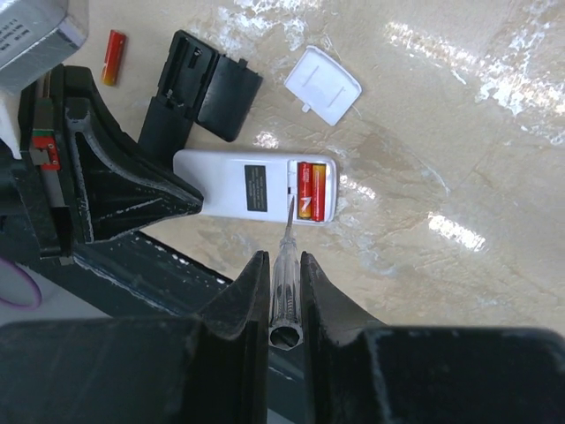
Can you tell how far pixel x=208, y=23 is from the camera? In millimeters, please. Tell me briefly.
257 mm or so.
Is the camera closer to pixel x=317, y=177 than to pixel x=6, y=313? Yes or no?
yes
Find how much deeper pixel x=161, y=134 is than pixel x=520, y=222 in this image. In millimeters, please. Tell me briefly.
44 mm behind.
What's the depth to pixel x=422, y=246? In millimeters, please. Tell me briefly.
Looks like 266 mm.
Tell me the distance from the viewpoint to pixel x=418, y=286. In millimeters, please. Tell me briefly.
Approximately 277 mm.
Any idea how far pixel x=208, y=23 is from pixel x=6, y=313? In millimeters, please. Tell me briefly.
That's roughly 430 mm.
